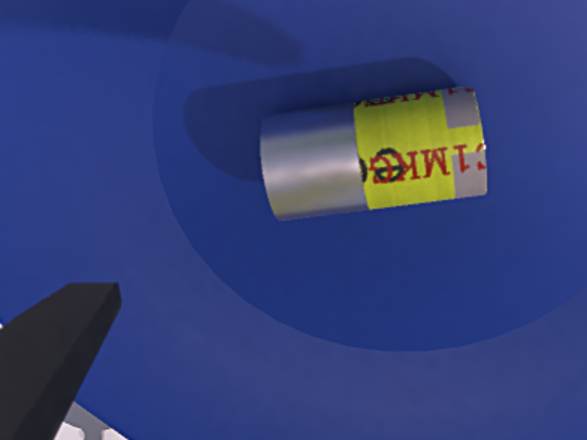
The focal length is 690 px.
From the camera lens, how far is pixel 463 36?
16.0cm

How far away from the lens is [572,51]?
15.9cm

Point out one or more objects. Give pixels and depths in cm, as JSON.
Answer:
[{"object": "battery", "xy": [374, 154], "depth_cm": 15.1}]

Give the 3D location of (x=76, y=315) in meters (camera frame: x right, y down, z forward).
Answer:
(-0.032, 0.014, 0.106)

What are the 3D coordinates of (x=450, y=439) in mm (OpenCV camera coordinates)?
(48, 67, 213)

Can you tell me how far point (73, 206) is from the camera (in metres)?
0.19

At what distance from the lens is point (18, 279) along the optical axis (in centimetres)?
18.9

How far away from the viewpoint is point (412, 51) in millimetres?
163

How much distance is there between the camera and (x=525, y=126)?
0.17 m

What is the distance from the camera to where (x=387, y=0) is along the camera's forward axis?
0.16 m

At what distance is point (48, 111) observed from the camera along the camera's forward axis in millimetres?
172
